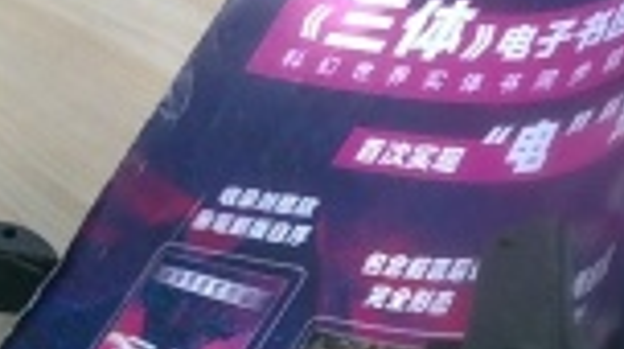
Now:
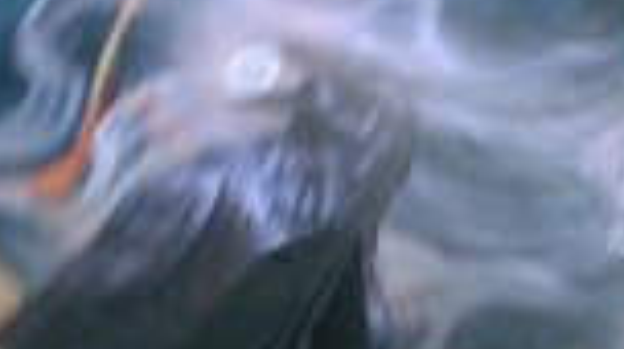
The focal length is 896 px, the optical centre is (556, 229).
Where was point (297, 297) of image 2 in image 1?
on the gripper
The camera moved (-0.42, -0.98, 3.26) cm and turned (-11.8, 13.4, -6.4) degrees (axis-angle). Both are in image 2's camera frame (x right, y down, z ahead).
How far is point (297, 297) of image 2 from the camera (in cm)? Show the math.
Match in image 1: it moves with the camera, so can't triangulate
Depth ≈ 7.9 cm
